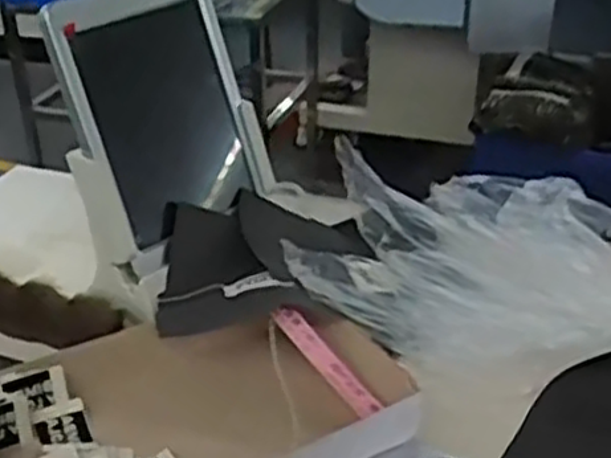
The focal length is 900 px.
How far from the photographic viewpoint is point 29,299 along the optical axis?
664 millimetres

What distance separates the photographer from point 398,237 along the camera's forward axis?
2.235ft

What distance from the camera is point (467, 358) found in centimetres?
58.4

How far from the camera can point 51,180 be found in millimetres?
909

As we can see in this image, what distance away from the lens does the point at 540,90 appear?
2.847 metres

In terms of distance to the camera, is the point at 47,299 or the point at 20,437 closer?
the point at 20,437

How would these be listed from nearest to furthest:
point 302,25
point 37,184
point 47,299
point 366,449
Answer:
point 366,449
point 47,299
point 37,184
point 302,25

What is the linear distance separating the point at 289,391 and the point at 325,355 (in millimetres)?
36

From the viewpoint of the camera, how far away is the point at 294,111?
9.190ft

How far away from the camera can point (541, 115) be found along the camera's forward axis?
2.518m

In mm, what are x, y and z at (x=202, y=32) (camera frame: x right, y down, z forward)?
(-78, -148, 683)

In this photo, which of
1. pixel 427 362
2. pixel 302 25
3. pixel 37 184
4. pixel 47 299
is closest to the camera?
pixel 427 362

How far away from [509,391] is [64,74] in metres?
0.375

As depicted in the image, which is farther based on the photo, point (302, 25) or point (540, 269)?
point (302, 25)

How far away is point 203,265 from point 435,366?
0.618 feet

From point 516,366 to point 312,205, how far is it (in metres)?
0.273

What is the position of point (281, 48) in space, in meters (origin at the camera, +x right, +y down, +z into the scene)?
(-0.068, -0.499, 2.520)

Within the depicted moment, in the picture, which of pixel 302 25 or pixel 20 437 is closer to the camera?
pixel 20 437

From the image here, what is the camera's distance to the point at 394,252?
672 millimetres

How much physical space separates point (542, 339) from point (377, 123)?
2268 mm

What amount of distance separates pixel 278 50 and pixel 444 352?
203.8 cm

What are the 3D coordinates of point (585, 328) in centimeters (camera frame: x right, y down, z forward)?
(18.6, 6.7, 61.4)

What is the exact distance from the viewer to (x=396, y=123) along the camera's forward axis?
2.715m
